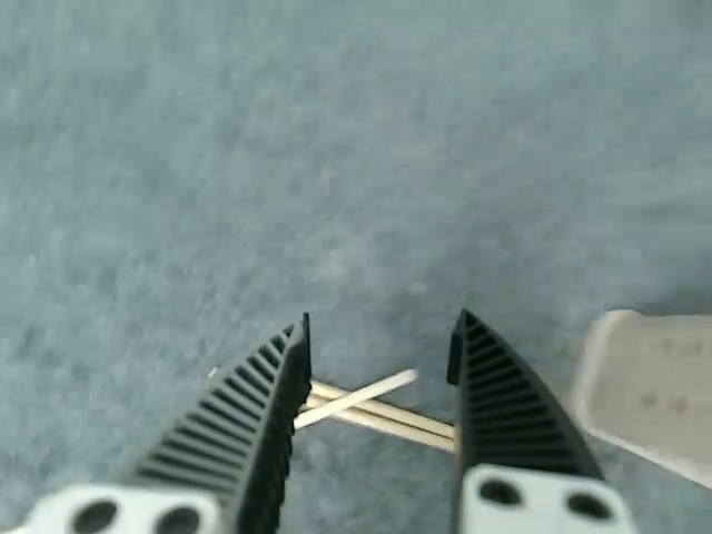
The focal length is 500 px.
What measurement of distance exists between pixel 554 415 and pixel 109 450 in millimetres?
202

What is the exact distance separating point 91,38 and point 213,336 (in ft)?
0.51

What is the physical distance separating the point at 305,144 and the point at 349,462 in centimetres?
15.7

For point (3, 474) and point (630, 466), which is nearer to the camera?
point (3, 474)

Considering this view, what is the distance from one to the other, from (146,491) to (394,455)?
188mm

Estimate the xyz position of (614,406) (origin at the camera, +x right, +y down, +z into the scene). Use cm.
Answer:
(13.0, 6.9, 25.3)

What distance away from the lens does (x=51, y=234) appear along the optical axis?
0.746 feet

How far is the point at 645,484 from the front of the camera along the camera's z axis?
0.27 metres

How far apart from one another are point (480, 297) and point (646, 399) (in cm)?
8.8

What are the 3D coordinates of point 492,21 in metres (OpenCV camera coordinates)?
(0.076, -0.137, 0.280)

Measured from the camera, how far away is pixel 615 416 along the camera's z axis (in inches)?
9.83

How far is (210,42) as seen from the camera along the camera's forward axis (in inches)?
9.81

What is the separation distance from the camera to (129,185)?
0.772 ft

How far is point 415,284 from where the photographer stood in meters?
0.26

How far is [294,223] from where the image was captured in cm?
24.7

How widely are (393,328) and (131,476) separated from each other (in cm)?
18.0

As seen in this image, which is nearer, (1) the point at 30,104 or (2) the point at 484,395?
(2) the point at 484,395

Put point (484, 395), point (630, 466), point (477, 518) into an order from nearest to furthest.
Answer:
point (477, 518), point (484, 395), point (630, 466)

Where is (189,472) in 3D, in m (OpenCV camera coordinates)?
(-0.027, 0.033, 0.081)

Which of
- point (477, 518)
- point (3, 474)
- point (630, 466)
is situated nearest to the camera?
point (477, 518)

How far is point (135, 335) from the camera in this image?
0.752 feet

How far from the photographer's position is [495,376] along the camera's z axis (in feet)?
0.33
